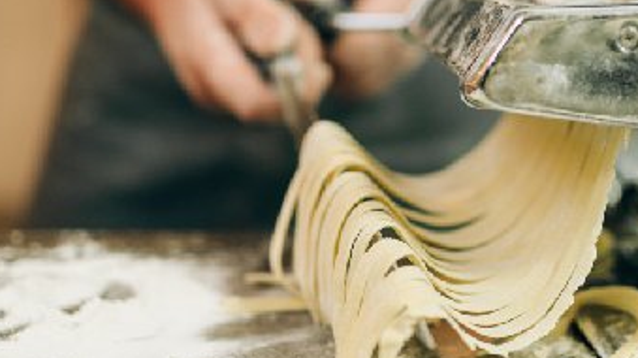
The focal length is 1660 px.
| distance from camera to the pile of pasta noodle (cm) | 101 |
